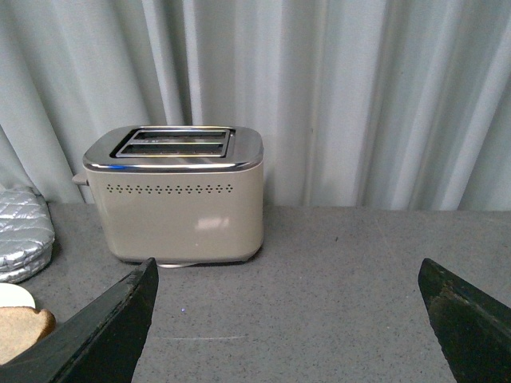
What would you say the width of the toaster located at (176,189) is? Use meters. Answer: Roughly 0.234 meters.
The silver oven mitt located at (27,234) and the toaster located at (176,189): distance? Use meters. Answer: Roughly 0.283 meters.
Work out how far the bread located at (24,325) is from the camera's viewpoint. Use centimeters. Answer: Roughly 38.1 centimeters.
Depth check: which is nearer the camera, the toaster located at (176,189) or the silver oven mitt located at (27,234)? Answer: The toaster.
